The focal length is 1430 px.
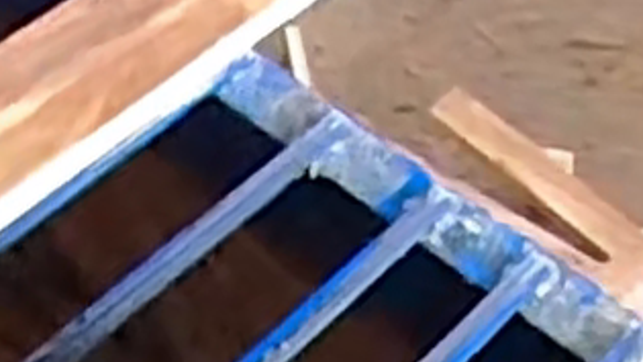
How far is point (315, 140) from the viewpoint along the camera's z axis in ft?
2.274

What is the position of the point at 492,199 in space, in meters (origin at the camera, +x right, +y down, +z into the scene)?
(0.224, 0.024, 1.887)

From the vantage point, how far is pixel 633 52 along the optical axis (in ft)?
6.842

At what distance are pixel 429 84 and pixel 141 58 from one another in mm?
1357

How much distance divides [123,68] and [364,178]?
0.128m

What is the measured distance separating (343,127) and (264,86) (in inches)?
1.89

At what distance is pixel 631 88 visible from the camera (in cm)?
202.7

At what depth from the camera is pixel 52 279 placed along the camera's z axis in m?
1.776

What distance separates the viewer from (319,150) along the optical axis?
2.261 ft

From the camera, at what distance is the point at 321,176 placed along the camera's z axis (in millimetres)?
687

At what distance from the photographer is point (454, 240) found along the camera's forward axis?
0.664 metres

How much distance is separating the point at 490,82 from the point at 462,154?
0.230m

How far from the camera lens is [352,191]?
68.9cm

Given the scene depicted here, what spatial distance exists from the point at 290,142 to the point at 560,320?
0.154 metres

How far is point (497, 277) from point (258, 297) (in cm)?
44.6

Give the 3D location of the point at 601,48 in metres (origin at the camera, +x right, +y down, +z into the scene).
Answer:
(0.403, -0.192, 2.082)

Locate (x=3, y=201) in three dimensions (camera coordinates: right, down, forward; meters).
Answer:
(-0.143, 0.009, 0.637)

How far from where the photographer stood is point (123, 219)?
1233mm
